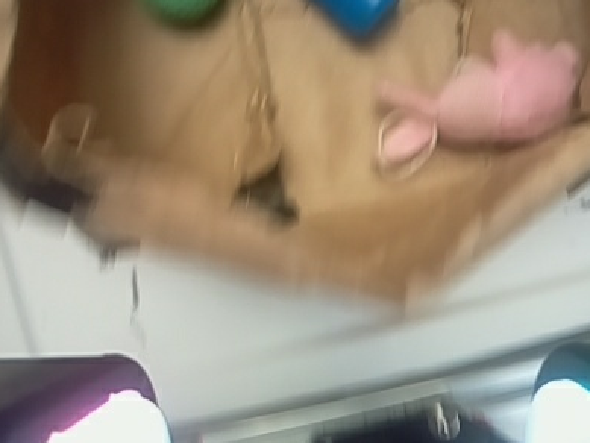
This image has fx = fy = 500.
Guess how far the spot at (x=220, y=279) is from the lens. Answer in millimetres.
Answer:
265
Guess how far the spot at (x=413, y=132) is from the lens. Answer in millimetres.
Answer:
244
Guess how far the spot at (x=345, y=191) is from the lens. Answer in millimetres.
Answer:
259
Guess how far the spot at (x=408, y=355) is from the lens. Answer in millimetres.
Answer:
256
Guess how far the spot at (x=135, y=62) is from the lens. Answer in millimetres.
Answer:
257
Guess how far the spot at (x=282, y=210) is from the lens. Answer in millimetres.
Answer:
259
